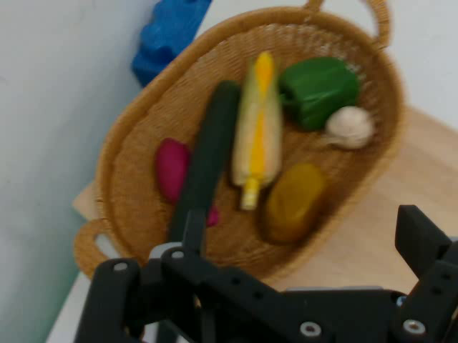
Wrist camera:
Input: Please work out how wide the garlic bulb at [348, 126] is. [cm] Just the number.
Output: 5.2
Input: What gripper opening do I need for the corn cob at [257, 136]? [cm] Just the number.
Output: 5.2
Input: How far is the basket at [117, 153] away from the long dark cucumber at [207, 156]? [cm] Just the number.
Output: 11.1
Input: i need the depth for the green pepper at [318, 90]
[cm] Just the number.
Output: 47.6
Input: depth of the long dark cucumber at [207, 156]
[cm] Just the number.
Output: 46.0
